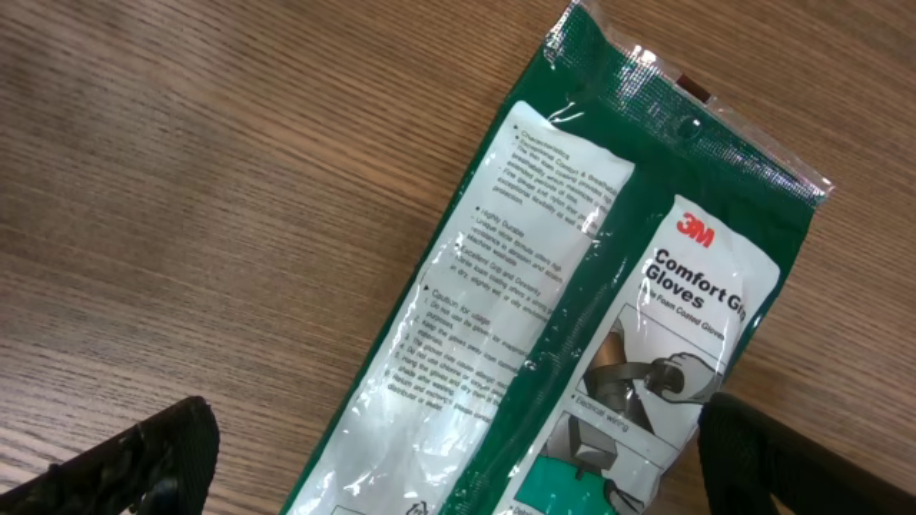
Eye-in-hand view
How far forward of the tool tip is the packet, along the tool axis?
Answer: about 85 mm
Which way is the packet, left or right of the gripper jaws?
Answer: right
